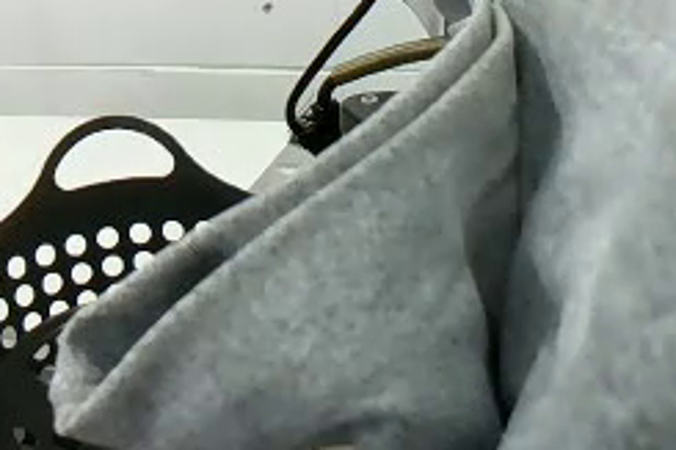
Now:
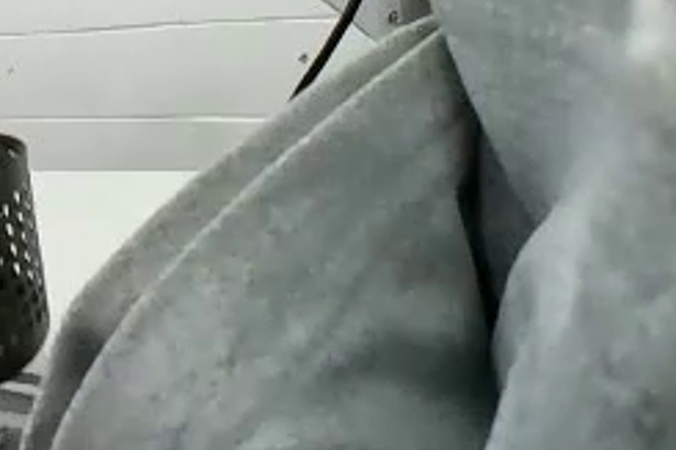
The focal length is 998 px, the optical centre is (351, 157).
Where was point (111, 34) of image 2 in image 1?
out of view
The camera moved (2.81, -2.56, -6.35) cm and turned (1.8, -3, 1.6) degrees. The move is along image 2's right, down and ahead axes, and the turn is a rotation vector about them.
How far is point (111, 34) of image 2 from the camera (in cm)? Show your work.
Match in image 1: out of view, so can't triangulate
Depth by eye: about 194.3 cm
